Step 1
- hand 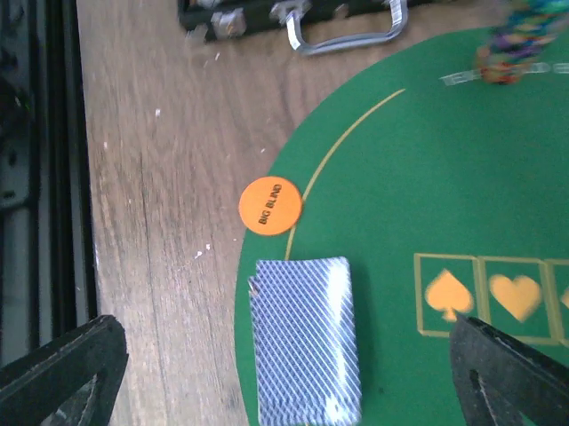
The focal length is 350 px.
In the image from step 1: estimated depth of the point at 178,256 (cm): 27.3
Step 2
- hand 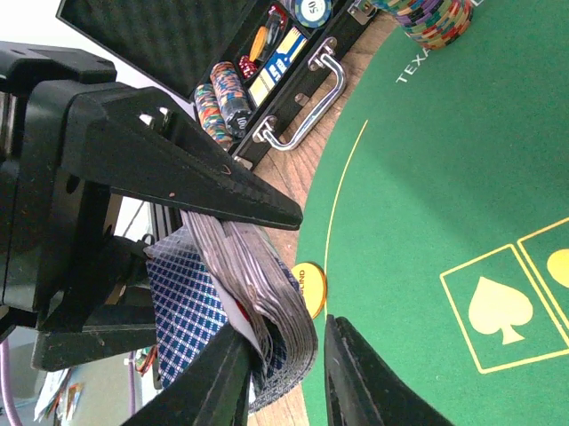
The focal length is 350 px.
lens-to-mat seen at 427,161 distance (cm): 23.7
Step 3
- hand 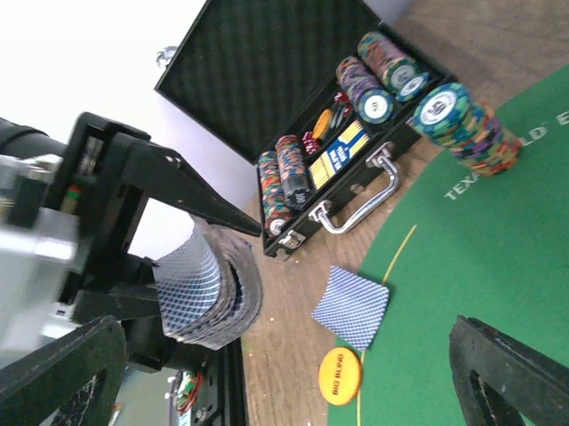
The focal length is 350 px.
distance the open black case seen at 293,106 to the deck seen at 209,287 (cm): 45.7
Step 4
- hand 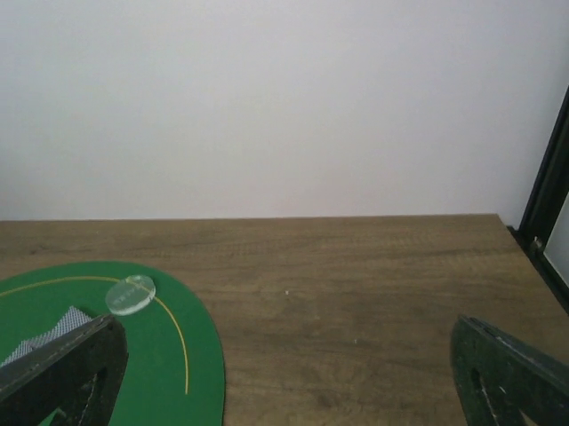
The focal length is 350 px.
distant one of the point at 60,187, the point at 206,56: point at 60,187
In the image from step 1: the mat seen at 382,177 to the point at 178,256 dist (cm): 17.3
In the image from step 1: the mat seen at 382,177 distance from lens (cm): 27.5
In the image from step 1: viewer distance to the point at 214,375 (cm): 24.2
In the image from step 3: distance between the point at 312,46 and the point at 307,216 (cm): 26.7
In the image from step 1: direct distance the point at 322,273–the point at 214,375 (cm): 10.6
